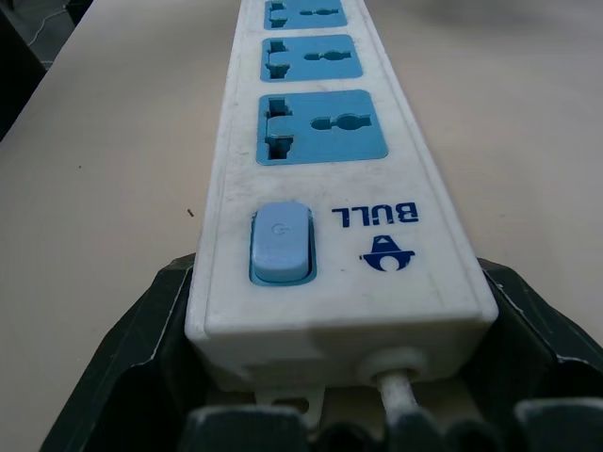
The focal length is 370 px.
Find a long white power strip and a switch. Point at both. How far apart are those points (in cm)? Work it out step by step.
Long white power strip: at (337, 277), depth ≈ 6.6 cm
Switch: at (281, 225), depth ≈ 6.9 cm
Gap across the image ≈ 1.4 cm
Depth gap = 6.9 - 6.6 = 0.3 cm
Straight-line distance = √(gap across the image² + depth gap²) = √(1.4² + 0.3²) = 1.4 cm
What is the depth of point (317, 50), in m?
0.119
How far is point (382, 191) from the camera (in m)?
0.077
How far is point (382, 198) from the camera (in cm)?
7.6
